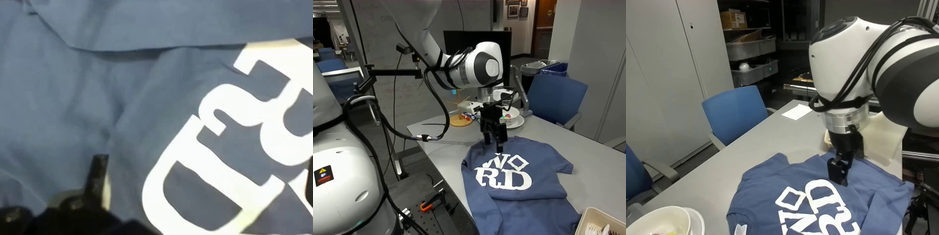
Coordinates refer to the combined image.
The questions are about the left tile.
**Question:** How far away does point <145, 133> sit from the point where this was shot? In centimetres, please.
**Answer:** It's roughly 36.3 centimetres from the lens.

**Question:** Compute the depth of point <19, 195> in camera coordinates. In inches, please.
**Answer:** I'd estimate 16.4 inches.

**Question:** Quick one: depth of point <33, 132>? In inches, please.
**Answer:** 15.6 inches, roughly.

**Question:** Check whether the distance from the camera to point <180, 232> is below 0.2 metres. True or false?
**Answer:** false

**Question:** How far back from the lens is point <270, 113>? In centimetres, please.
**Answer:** It's roughly 33.0 centimetres from the lens.

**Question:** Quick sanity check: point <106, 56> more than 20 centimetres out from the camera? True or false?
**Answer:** true

